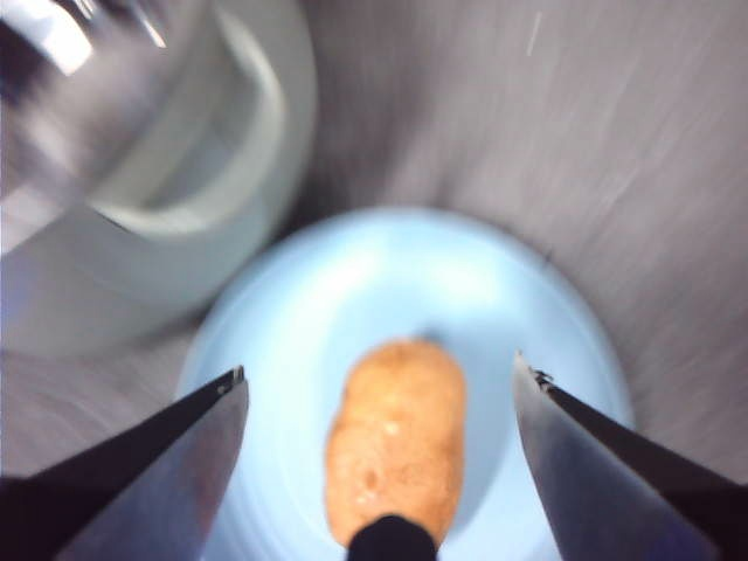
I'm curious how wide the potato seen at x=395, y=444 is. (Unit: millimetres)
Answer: 53
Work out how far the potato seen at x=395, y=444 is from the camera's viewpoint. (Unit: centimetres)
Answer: 19.9
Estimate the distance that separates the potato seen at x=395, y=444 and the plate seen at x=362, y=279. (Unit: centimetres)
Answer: 9.4
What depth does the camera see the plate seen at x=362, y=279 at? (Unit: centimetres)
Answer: 26.8
